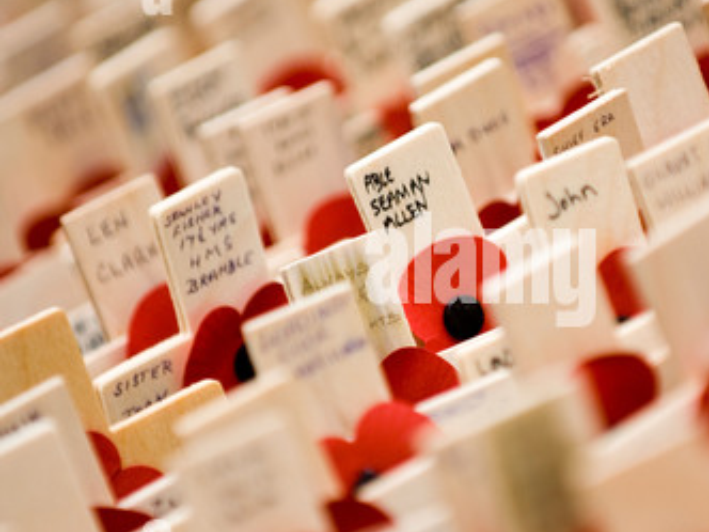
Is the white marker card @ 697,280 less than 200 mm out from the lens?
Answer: nope
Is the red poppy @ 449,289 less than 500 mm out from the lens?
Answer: nope
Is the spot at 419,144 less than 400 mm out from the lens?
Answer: nope
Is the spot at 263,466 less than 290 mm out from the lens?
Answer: nope
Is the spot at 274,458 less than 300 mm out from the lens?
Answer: nope
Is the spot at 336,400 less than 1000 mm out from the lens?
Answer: yep
